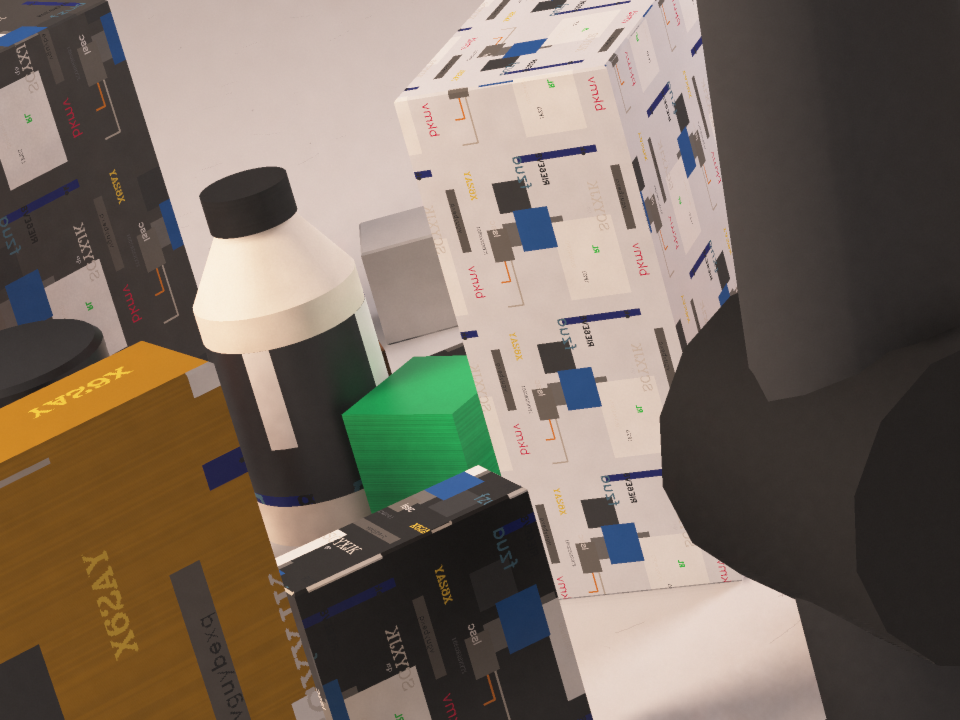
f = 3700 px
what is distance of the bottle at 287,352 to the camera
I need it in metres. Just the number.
1.212
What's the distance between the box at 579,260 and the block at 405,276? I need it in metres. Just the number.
0.302
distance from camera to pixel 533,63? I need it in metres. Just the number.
1.087
